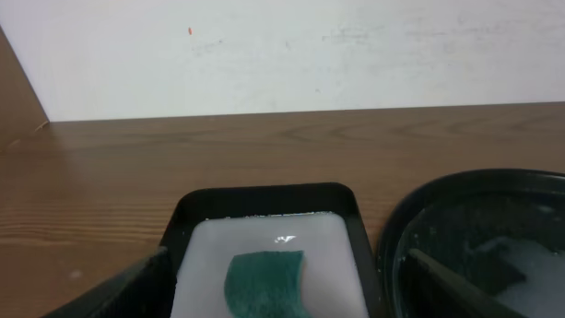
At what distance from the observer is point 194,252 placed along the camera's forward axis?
31.2 cm

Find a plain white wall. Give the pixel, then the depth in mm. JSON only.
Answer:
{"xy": [360, 47], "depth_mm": 541}

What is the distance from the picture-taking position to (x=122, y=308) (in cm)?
7.6

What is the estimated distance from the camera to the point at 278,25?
1.733ft

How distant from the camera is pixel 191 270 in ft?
0.957

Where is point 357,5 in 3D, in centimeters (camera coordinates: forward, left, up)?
(50.5, -12.8, 26.3)

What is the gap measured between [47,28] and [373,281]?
0.684 m

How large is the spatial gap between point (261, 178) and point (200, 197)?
10.7 centimetres

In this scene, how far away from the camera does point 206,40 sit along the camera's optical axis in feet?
1.793

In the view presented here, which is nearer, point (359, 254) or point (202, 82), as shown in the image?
point (359, 254)

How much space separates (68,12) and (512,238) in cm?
74.2

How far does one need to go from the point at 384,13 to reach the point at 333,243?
16.29 inches

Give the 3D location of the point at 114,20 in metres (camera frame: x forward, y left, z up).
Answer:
(0.537, 0.301, 0.248)

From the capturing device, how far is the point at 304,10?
514 millimetres

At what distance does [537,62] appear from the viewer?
0.541 m

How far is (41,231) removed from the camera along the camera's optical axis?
36.0 cm

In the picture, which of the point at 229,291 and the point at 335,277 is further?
the point at 335,277

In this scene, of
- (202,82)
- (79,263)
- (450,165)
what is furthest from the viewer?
(202,82)
